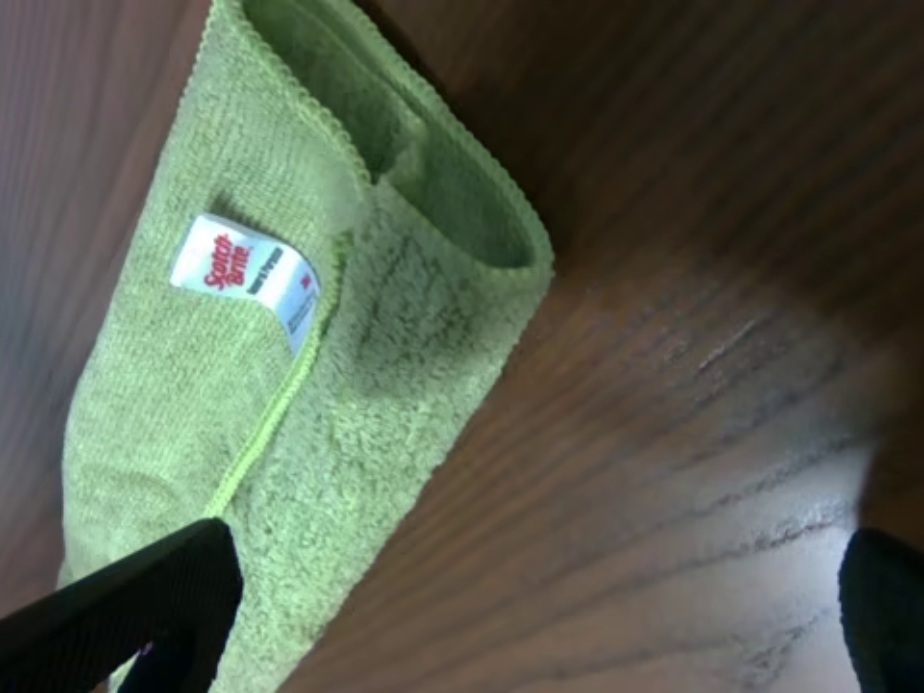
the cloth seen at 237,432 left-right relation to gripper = Left
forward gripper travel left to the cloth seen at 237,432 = 2.9 in
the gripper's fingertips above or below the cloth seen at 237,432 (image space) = Below
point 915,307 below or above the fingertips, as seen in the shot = Above
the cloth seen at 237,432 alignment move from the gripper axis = Left: 3.2 in, down: 0.9 in
